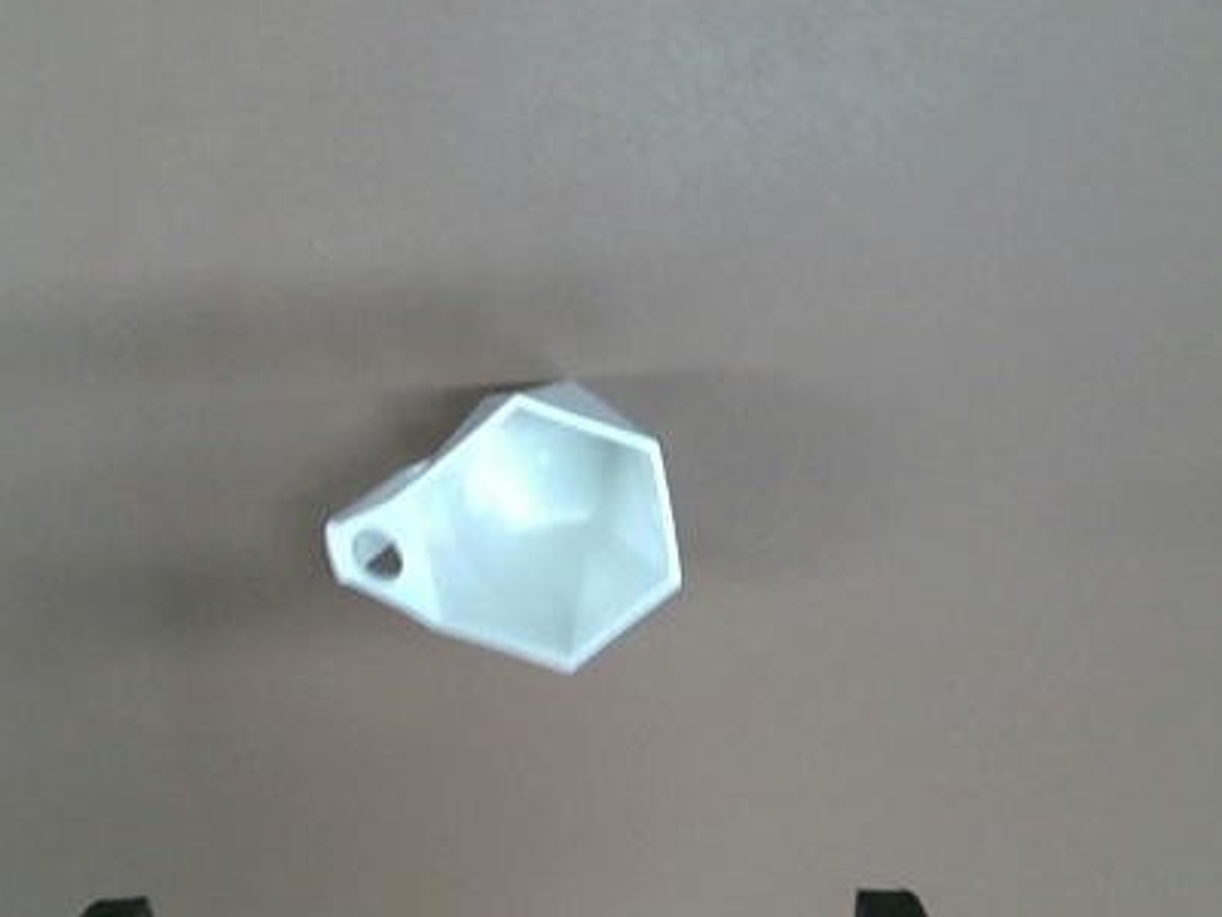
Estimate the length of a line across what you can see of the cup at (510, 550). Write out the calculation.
Physical size ≈ 9.6 cm
Edge pixels: (419, 621), (654, 440)
Apparent size = √((654 − 419)² + (621 − 440)²) = 297 px
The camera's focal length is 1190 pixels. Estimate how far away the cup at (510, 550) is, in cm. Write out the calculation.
Depth = focal length × physical size ÷ apparent size = 1190 × 9.6 ÷ 297 = 38.5 cm
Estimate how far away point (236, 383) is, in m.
0.44
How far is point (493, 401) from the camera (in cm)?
38.6
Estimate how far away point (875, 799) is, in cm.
48.3
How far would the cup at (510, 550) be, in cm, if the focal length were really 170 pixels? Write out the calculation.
Depth = focal length × physical size ÷ apparent size = 170 × 9.6 ÷ 297 = 5.5 cm
